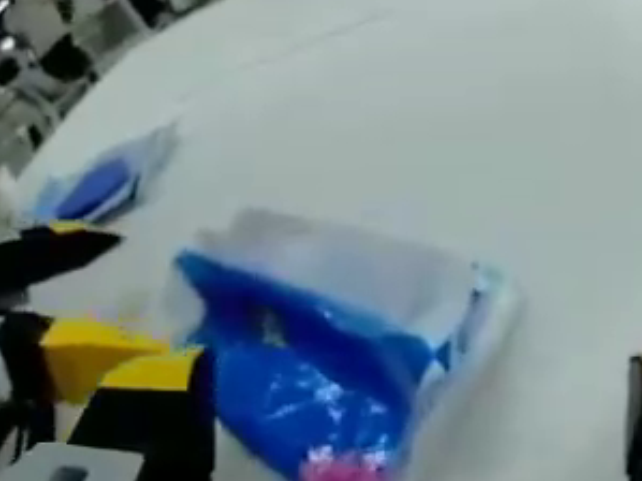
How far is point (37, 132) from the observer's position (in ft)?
8.60

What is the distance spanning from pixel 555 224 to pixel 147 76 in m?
0.74

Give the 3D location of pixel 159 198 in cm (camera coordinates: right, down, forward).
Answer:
(-13.6, -3.0, 36.6)

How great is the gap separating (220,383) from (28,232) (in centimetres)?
15.0

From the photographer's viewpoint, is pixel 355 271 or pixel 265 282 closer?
pixel 355 271

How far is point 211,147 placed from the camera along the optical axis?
38.5 centimetres

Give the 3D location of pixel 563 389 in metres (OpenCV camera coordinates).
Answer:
(0.078, 0.054, 0.134)

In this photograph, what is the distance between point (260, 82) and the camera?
443 mm

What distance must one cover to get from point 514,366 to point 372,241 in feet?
0.22

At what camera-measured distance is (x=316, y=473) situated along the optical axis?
14.2cm

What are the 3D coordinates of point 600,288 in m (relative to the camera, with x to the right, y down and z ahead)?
(0.103, 0.022, 0.149)

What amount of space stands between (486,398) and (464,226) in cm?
8.5

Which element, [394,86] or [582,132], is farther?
[394,86]

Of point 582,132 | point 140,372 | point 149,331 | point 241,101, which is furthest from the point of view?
point 241,101

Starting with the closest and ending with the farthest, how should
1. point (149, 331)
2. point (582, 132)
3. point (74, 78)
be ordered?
1. point (582, 132)
2. point (149, 331)
3. point (74, 78)

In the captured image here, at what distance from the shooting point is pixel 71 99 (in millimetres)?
2566

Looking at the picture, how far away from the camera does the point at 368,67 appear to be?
14.10 inches

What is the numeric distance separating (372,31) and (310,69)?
7.5 cm

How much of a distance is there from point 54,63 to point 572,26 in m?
3.28

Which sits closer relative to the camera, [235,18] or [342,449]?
[342,449]

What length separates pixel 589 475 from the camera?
11.1 cm

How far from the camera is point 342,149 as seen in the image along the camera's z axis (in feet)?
0.96

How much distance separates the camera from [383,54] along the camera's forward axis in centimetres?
36.5
